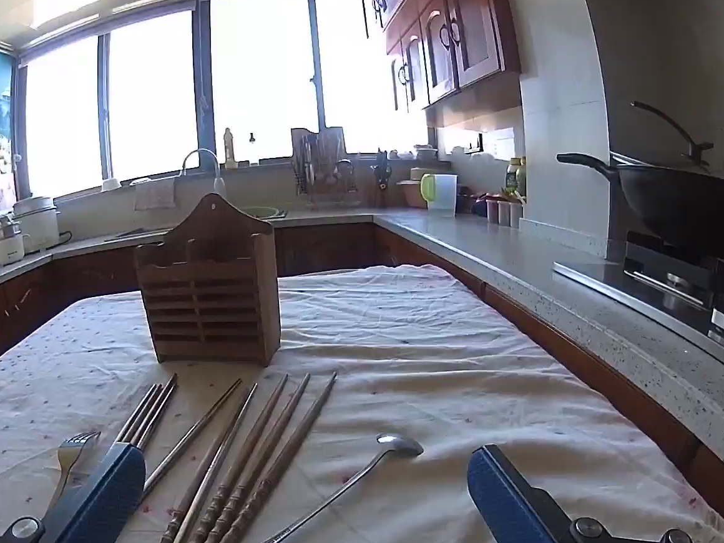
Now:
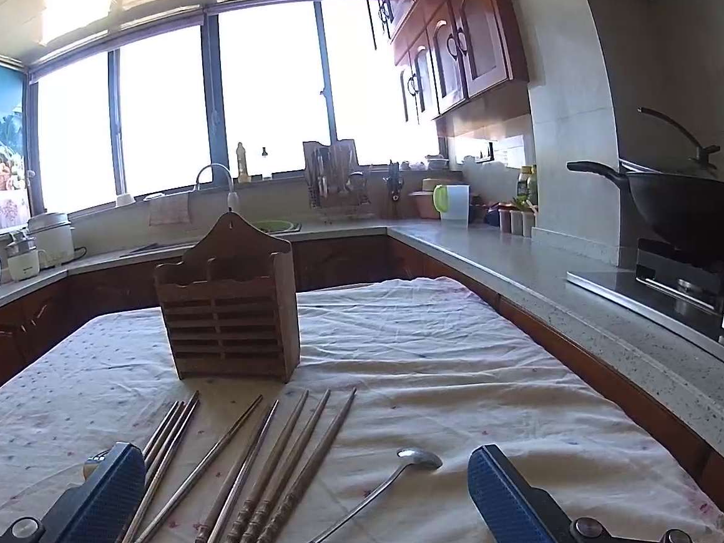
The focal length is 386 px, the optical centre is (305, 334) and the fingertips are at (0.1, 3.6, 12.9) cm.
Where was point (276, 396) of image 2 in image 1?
[255, 379]
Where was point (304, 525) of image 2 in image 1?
[280, 512]
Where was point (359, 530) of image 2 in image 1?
[335, 518]
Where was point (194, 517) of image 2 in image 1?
[168, 502]
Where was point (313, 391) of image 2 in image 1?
[292, 375]
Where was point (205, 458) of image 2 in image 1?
[180, 442]
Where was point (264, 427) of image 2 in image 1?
[242, 412]
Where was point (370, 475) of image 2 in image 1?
[348, 461]
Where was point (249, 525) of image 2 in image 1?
[223, 511]
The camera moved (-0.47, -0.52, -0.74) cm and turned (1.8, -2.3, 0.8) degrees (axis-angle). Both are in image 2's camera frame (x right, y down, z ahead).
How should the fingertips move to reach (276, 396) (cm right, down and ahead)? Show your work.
Match in image 1: (255, 379)
Lens distortion: small
With the camera's turn undone = (255, 379) rotated by (-1.8, 2.3, -0.8) degrees = (271, 392)
Parallax in x = 271 - 276 = -5 px, too small to triangulate
Depth ≈ 39.3 cm
Right of the camera = (x - centre x) × depth / focal length = (276 - 305) × 39.3 / 386 = -3.0 cm
Down from the camera = (y - centre y) × depth / focal length = (396 - 334) × 39.3 / 386 = 6.3 cm
Offset = (right, down, depth) - fingertips = (-3.0, 6.3, 39.3) - (0.1, 3.6, 12.9) = (-3.1, 2.7, 26.4) cm
Between the fingers? no
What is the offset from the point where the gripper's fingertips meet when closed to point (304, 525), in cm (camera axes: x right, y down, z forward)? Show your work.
Match in image 1: (280, 512)
Lens distortion: too large to triangulate
Depth ≈ 22.3 cm
Right of the camera ≈ 0.0 cm
Down from the camera ≈ 12.1 cm
Offset = (right, down, depth) - fingertips = (0.0, 12.1, 22.3) - (0.1, 3.6, 12.9) = (-0.1, 8.5, 9.4) cm
Between the fingers? no
